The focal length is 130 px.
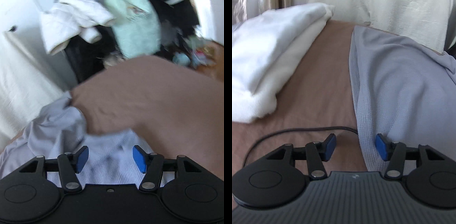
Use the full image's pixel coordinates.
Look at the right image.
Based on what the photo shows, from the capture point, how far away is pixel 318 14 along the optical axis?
0.945 feet

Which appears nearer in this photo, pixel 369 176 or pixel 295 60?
pixel 369 176

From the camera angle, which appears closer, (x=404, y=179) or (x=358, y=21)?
(x=404, y=179)

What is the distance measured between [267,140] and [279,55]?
151 millimetres

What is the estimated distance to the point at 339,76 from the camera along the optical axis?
25.6cm

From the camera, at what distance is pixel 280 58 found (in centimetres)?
20.4

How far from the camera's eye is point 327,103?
0.702 feet

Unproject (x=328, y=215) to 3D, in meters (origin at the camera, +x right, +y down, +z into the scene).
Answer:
(-0.007, 0.039, 0.037)

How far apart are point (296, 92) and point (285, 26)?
164 mm

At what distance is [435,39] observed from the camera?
1.627ft

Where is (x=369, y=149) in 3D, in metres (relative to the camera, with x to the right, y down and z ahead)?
(0.034, 0.050, 0.167)

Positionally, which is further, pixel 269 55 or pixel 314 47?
pixel 314 47

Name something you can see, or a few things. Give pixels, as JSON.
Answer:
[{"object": "lavender-grey garment", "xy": [405, 86]}, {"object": "black cable", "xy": [298, 129]}]

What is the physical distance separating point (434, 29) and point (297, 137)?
78.4cm

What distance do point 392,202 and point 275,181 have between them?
56 millimetres

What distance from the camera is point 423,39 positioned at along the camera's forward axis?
52.6cm

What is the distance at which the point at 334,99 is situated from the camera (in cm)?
22.1

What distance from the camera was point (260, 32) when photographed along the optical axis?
0.729 feet
